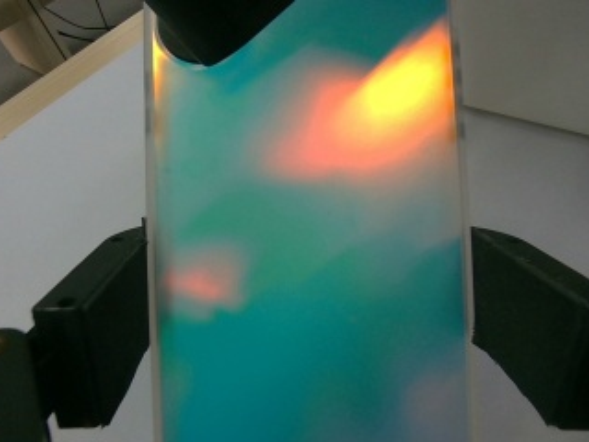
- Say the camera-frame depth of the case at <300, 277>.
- approx. 80 mm
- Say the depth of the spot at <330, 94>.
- approx. 81 mm
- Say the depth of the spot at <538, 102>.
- approx. 228 mm
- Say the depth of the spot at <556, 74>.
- approx. 211 mm
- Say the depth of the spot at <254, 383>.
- approx. 78 mm
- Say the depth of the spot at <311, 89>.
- approx. 80 mm
